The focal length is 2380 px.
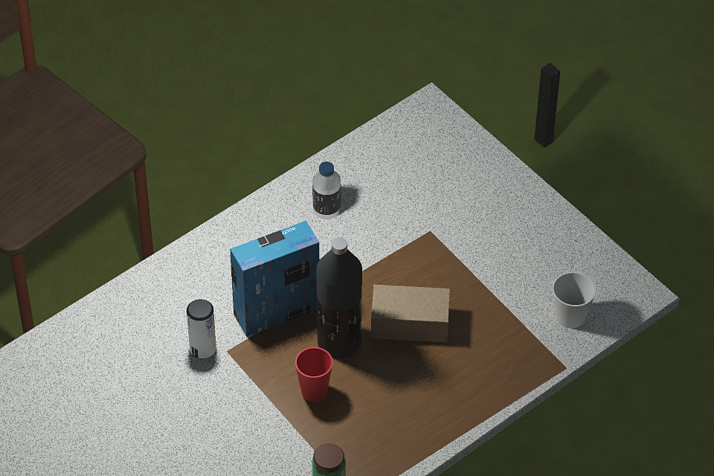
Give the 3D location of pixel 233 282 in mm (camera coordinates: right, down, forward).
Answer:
(-243, 89, 4706)

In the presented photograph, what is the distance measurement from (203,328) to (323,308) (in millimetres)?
240

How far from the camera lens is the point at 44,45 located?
6.421m

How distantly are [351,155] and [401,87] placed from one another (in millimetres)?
1288

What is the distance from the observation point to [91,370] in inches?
185.61

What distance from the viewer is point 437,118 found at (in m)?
5.139

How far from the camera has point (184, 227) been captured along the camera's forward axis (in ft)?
19.776

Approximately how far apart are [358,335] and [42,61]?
6.523 feet

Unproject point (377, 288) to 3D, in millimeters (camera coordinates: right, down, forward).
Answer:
(41, 100, 4761)

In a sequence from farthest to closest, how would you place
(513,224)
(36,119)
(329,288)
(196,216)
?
(196,216)
(36,119)
(513,224)
(329,288)

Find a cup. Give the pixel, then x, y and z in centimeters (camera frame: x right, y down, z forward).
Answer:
[314, 372], at (-8.4, 26.5, 468.2)

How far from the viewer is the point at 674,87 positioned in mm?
6338

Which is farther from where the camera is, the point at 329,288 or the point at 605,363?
the point at 605,363

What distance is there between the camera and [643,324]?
4802 millimetres

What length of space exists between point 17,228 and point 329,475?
1.324 meters

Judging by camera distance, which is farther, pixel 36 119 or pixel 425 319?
pixel 36 119

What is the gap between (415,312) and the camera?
472.3 cm

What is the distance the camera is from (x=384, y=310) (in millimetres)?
4726
